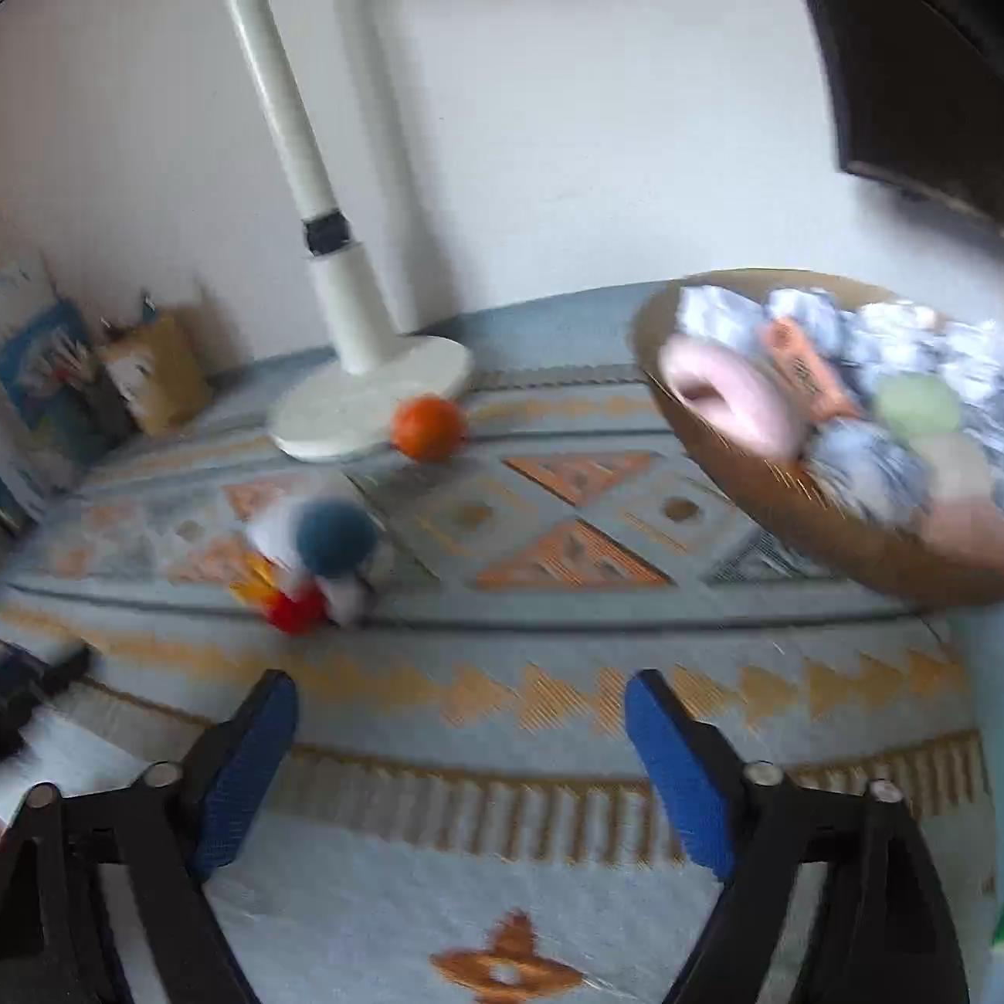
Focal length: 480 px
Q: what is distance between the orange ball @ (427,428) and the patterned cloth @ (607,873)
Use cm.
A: 22.2
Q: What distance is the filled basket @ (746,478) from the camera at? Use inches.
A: 5.1
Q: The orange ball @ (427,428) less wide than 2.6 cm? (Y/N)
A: N.
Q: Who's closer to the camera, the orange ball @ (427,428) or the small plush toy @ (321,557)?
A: small plush toy
